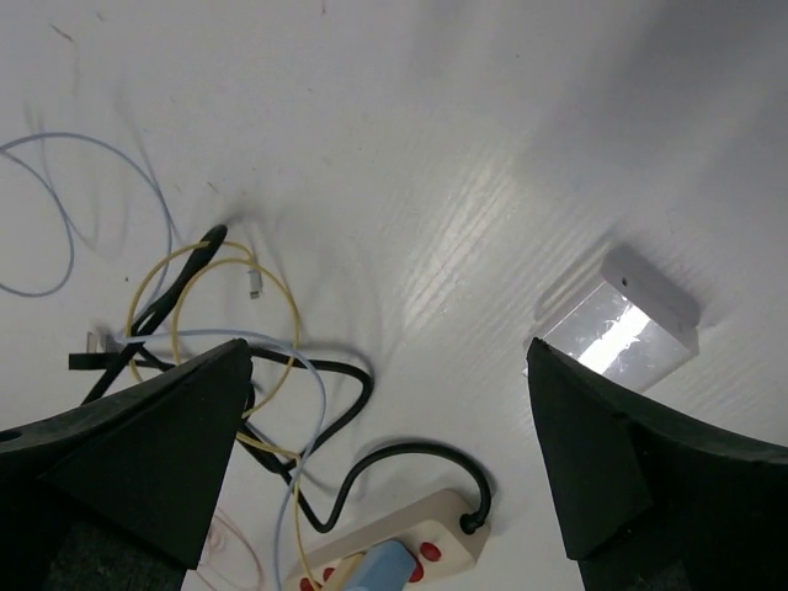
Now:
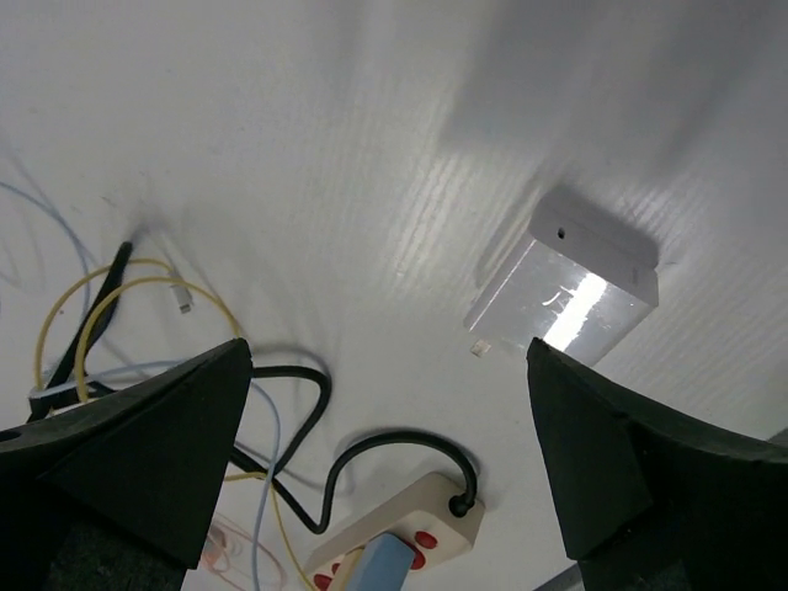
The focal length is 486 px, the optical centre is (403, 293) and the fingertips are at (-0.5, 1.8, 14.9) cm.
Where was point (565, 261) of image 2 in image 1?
[627, 304]
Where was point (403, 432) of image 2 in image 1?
[429, 445]
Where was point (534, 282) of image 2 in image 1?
[596, 317]
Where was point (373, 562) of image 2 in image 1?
[374, 568]
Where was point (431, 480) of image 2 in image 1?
[444, 497]
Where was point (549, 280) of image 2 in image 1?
[610, 317]
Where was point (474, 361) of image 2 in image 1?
[518, 385]
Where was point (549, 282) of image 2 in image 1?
[610, 319]
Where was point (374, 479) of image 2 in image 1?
[387, 488]
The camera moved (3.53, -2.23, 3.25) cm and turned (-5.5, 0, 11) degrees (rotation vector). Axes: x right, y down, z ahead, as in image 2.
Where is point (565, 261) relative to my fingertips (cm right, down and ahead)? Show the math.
Match in image 1: (627, 304)
Lens distortion: small
Corrected for the turn = (627, 304) rotated by (5.5, 0, -11) degrees = (622, 214)
Disparity in x = 622 - 565 = 57 px
Pixels from centre = 622 - 403 = 219 px
Depth = (focal length · move right - pixels from centre · move ahead) / disparity = (486 · 3.53 - 219 · 3.25) / 57 = (1715.58 - 711.75) / 57 = 1003.83 / 57 = 17.6 cm
Right of the camera = (x - centre x) · depth / focal length = (565 - 403) · 17.6 / 486 = 5.9 cm
Down from the camera = (y - centre y) · depth / focal length = (261 - 293) · 17.6 / 486 = -1.2 cm
Offset = (right, down, depth) - fingertips = (5.9, -1.2, 17.6) - (-0.5, 1.8, 14.9) = (6.4, -3.0, 2.7) cm
Would the fingertips close on that exact spot? no
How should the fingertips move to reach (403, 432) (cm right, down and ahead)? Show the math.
Match in image 1: (429, 445)
Lens distortion: small
Corrected for the turn = (429, 445) rotated by (5.5, 0, -11) degrees = (452, 388)
Disparity in x = 452 - 403 = 49 px
Pixels from centre = 452 - 403 = 49 px
Depth = (focal length · move right - pixels from centre · move ahead) / disparity = (486 · 3.53 - 49 · 3.25) / 49 = (1715.58 - 159.25) / 49 = 1556.33 / 49 = 31.8 cm
Right of the camera = (x - centre x) · depth / focal length = (403 - 403) · 31.8 / 486 = 0.0 cm
Down from the camera = (y - centre y) · depth / focal length = (432 - 293) · 31.8 / 486 = 9.1 cm
Offset = (right, down, depth) - fingertips = (0.0, 9.1, 31.8) - (-0.5, 1.8, 14.9) = (0.5, 7.3, 16.9) cm
Would the fingertips close on that exact spot? no
